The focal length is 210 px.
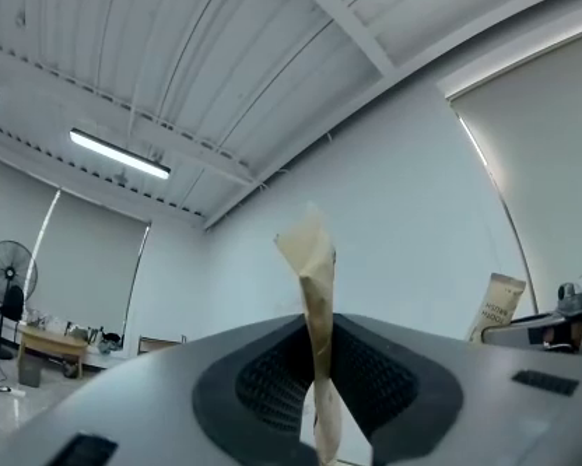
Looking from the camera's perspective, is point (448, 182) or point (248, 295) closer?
point (448, 182)

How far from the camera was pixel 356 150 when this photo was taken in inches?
60.28

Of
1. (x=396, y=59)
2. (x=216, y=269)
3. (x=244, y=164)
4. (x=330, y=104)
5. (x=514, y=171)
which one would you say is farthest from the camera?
(x=216, y=269)

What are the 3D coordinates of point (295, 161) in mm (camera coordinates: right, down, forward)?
(44, -784, 2245)

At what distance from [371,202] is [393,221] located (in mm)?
229

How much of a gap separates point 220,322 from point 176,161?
216.1 cm

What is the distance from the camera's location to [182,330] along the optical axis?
11.067 feet

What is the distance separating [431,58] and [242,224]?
108.82 inches

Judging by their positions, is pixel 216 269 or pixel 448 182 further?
pixel 216 269

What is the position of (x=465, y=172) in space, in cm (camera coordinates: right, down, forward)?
(86.7, -29.0, 82.0)

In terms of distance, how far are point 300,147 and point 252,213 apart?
45.33 inches

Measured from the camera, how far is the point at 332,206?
1572 millimetres

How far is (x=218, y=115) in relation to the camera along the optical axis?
1901 millimetres

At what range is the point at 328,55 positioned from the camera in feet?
4.170

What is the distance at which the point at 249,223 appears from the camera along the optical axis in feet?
8.985

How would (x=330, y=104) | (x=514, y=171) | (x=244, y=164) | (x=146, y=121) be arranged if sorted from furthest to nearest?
(x=244, y=164)
(x=146, y=121)
(x=330, y=104)
(x=514, y=171)

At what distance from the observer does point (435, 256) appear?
2.852ft

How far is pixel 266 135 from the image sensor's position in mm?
2110

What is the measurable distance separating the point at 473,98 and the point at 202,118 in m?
2.385

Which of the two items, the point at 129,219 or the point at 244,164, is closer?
the point at 244,164

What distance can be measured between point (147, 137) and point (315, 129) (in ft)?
5.825

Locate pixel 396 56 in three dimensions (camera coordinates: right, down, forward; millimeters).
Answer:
(759, -1321, 1144)

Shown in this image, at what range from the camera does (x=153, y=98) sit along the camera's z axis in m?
1.685
